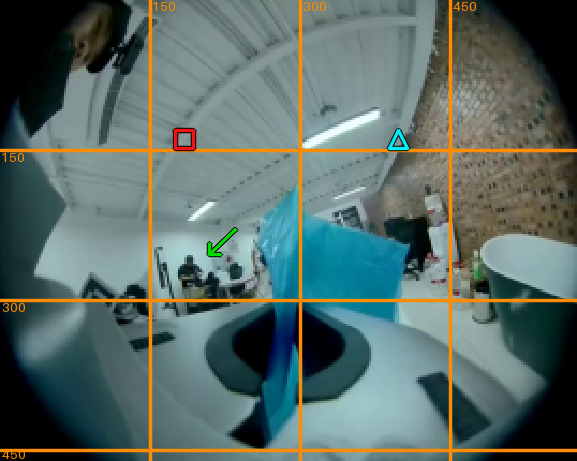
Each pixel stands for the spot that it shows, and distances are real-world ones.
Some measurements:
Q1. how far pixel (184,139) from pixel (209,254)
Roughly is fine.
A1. 11 feet

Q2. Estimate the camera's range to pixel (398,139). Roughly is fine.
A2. 6 feet

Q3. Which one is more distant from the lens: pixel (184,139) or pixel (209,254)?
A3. pixel (209,254)

